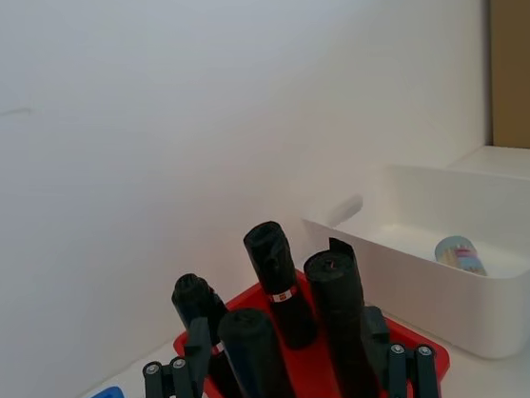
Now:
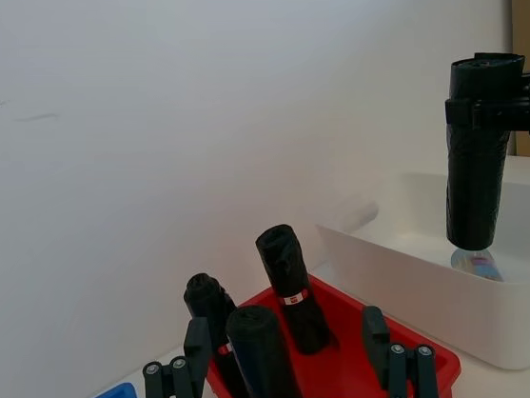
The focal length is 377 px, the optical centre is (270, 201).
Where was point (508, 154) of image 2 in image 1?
[485, 144]
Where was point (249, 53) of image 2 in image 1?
[232, 46]
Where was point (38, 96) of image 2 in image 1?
[11, 92]
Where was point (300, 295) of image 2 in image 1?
[288, 292]
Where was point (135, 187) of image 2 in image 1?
[117, 185]
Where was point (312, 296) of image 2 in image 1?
[300, 292]
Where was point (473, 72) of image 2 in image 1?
moved
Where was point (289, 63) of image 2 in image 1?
[273, 56]
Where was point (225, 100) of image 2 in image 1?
[208, 94]
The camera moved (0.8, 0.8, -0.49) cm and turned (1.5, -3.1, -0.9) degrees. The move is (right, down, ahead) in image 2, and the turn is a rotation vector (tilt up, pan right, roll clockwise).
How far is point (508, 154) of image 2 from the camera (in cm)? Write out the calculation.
Match in image 1: (485, 144)
Lens distortion: small
Without the rotation = (485, 144) rotated by (-1.5, 3.1, 0.9) degrees = (513, 156)
Disparity in x = 513 - 508 = 5 px, too small to triangulate
Depth by eye ≈ 84.0 cm
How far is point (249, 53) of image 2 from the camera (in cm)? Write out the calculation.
Match in image 1: (232, 46)
Lens distortion: small
Without the rotation = (232, 46) rotated by (-1.5, 3.1, 0.9) degrees = (255, 58)
Disparity in x = 255 - 249 = 6 px, too small to triangulate
Depth by eye ≈ 51.6 cm
